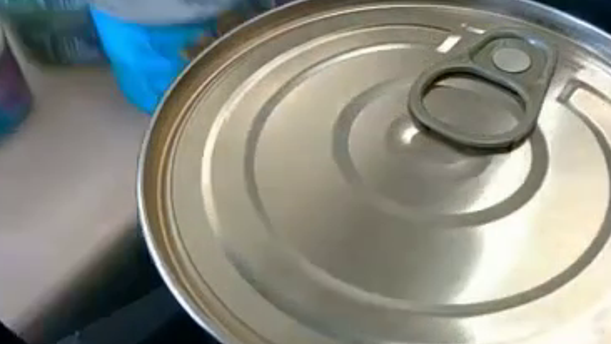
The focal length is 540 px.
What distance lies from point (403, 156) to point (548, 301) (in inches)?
1.17

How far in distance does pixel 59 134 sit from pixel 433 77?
27.2 centimetres

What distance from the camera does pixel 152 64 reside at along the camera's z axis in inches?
11.46

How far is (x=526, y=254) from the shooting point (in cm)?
7.2

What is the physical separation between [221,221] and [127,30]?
228 millimetres

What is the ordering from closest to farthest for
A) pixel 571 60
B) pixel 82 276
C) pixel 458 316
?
1. pixel 458 316
2. pixel 571 60
3. pixel 82 276

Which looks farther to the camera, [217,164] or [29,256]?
[29,256]

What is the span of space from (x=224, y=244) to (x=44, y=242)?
221 mm

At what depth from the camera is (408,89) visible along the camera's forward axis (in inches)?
3.54

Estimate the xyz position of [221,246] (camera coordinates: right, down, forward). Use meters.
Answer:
(-0.011, 0.010, 0.076)

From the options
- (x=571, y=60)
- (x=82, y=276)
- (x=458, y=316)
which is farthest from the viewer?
(x=82, y=276)

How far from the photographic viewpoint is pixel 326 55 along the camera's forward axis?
9.6 cm

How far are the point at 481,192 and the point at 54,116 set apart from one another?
298 millimetres

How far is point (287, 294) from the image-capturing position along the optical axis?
0.234ft

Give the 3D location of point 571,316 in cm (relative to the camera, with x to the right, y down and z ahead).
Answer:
(3.5, 1.9, 6.6)

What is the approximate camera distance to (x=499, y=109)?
0.086 m

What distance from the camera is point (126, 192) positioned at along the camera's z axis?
28.4cm

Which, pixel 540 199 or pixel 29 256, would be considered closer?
pixel 540 199

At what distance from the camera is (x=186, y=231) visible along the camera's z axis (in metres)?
0.078

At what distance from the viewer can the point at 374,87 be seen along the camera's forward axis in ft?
0.298

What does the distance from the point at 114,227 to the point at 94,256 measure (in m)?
0.016

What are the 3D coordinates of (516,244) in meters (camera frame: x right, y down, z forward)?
(0.030, 0.010, 0.073)
